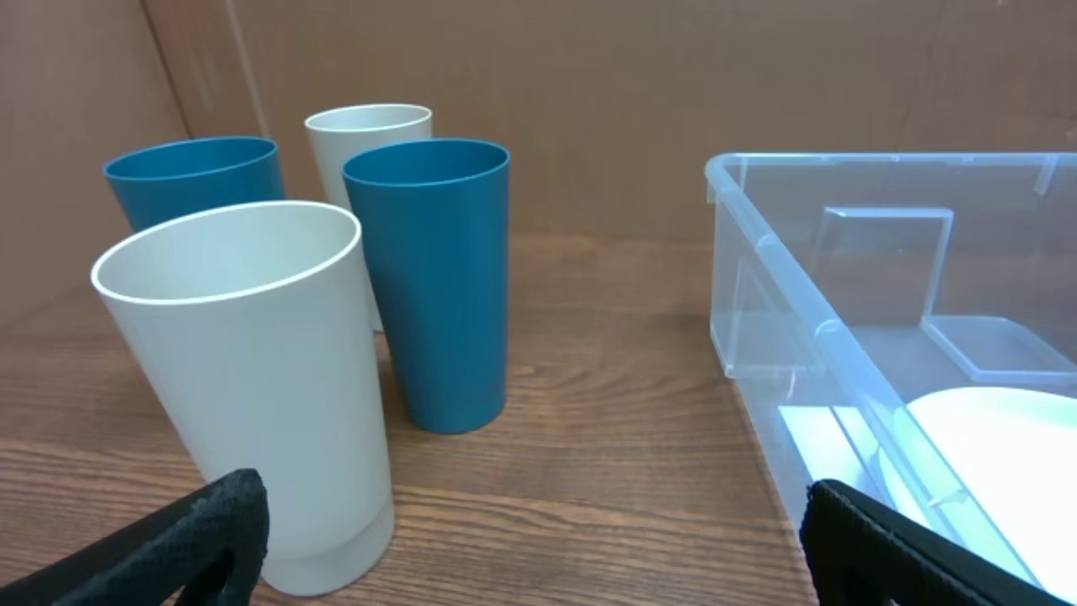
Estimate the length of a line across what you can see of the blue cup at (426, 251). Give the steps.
Physical size ≈ 18.0 cm
Edge pixels: (426, 140), (426, 430)
Size in pixels = 430 − 140 = 290 px
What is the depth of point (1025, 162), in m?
0.37
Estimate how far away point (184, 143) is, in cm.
33.5
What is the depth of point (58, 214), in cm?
51.5
